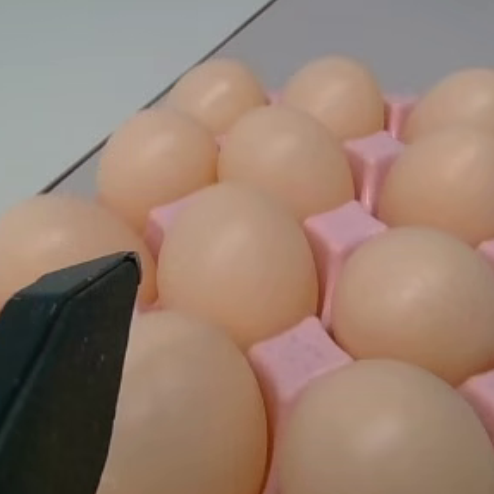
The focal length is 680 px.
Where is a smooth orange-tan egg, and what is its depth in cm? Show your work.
Pixel: (279, 150)
Endpoints: (231, 130), (353, 193)
Size in the image = √((353 - 231)² + (193 - 130)²) = 137 px
Physical size ≈ 4.0 cm
Depth = focal length · physical size / size in the image = 680 · 4.0 / 137 = 19.9 cm
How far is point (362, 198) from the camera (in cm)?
20.2
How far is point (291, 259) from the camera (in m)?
0.161
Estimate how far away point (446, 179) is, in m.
0.177
